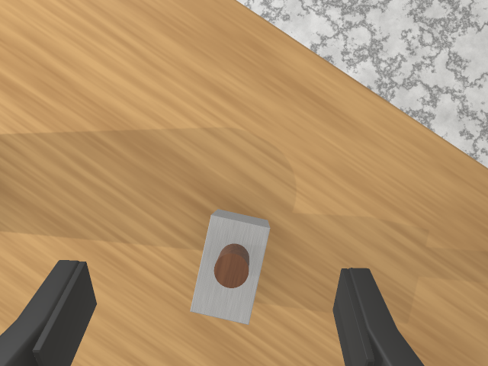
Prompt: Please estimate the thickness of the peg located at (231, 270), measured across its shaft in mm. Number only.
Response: 21

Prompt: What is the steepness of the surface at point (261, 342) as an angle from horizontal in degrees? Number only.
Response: 0

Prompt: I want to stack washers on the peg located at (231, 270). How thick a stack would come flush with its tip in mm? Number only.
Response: 34

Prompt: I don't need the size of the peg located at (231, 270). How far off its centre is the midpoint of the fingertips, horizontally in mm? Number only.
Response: 15

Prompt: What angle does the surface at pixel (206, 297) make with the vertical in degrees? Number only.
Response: 90

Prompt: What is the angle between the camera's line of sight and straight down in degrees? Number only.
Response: 2

